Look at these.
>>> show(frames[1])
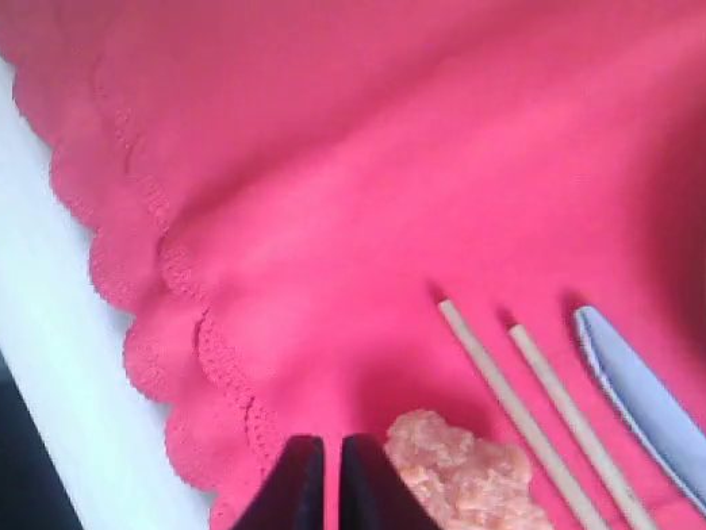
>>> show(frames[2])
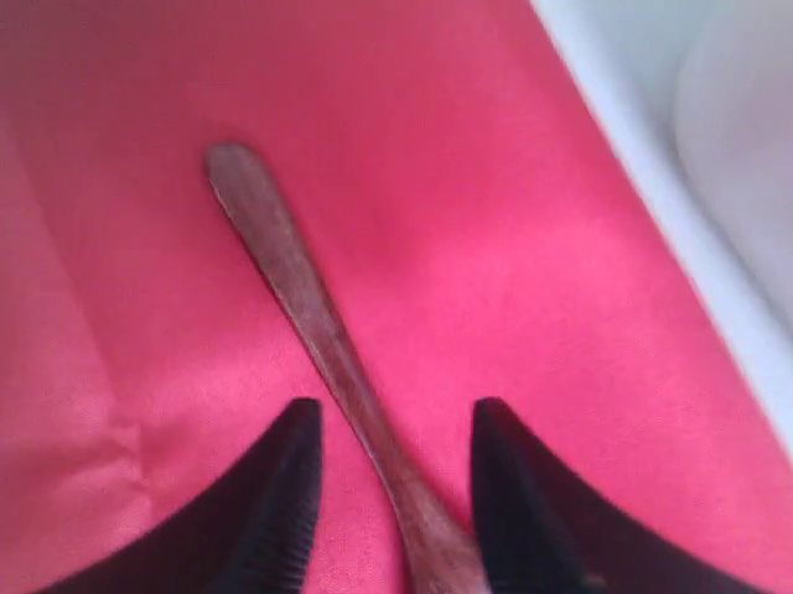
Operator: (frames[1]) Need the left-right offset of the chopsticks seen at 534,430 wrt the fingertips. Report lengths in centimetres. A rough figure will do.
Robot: I'd say 7 cm to the right.
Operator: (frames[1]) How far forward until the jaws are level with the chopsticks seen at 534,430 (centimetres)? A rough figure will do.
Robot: Approx. 9 cm.
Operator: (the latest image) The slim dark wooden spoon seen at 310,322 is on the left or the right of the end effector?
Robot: Left, as far as I can tell.
